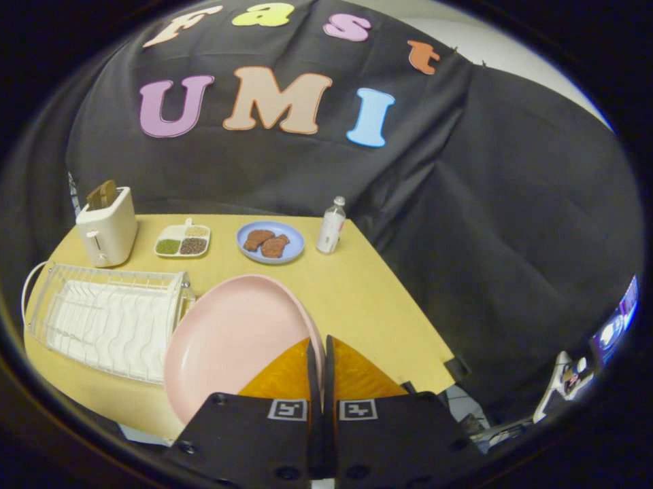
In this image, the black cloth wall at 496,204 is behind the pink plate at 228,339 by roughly 0.502 metres.
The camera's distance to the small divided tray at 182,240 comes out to 0.571 metres.
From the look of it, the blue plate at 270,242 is 0.656 metres from the camera.
